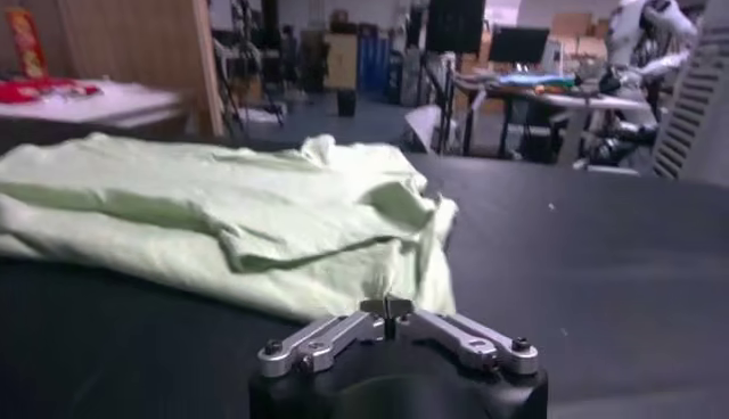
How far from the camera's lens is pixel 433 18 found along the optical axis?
205.7 cm

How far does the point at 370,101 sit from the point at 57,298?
655.0 centimetres

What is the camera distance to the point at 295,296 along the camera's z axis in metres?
0.254

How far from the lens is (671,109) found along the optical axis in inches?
44.97

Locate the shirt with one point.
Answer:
(229, 205)

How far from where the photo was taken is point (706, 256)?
13.48 inches

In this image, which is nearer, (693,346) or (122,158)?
(693,346)

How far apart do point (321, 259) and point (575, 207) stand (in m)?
0.313

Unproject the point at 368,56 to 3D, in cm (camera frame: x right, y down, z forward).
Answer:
(3.0, -316.7, 745.1)

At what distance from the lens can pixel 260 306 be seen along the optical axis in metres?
0.248

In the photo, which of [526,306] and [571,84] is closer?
[526,306]

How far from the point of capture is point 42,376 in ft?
0.644

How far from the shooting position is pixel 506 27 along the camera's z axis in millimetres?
3458

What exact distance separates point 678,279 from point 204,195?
0.437m

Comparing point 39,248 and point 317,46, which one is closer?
point 39,248

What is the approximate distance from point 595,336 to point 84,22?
1.799 m

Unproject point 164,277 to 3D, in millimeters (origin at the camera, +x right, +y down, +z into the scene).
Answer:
(-145, 44, 267)

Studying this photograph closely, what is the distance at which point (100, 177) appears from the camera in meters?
0.421
